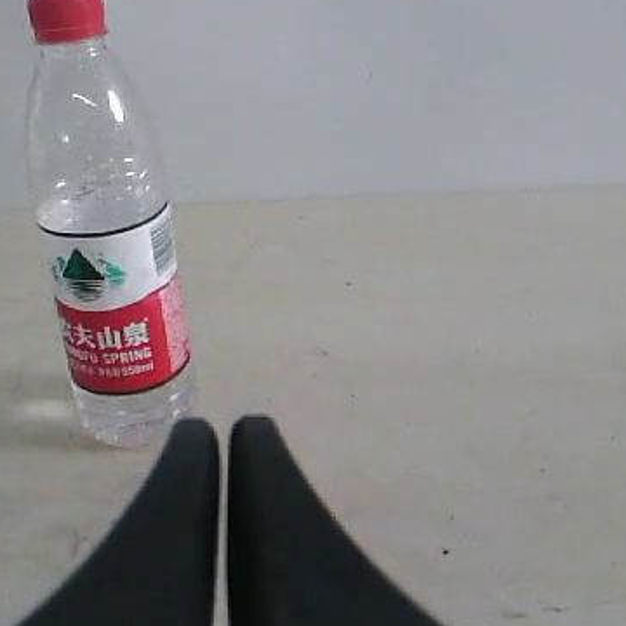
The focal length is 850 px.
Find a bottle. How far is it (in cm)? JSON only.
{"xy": [96, 166], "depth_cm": 37.9}
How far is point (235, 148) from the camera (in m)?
0.688
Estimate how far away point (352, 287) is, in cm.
56.7
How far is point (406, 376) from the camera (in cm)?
47.4
